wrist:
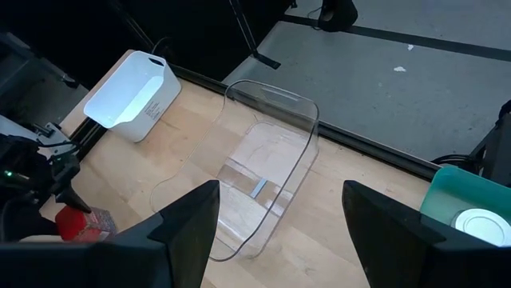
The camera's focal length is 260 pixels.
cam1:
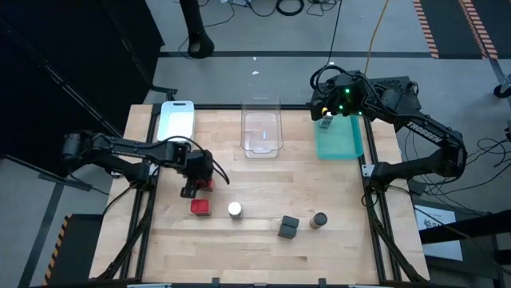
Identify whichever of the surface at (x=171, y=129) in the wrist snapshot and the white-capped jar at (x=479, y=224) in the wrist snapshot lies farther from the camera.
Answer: surface at (x=171, y=129) in the wrist snapshot
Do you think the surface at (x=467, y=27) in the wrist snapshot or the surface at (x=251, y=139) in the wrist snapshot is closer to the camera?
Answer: surface at (x=251, y=139) in the wrist snapshot
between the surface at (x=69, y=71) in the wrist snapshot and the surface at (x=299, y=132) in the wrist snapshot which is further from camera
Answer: surface at (x=69, y=71) in the wrist snapshot
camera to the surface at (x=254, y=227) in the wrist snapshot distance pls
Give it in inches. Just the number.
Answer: 16.6
